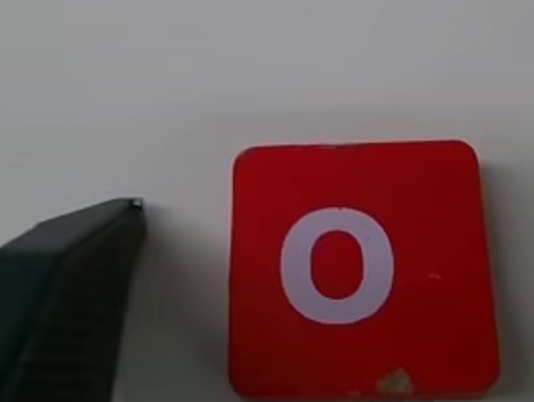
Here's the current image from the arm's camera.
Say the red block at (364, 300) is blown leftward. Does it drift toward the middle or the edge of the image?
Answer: The middle.
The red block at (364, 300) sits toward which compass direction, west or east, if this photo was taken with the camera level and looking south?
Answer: West.
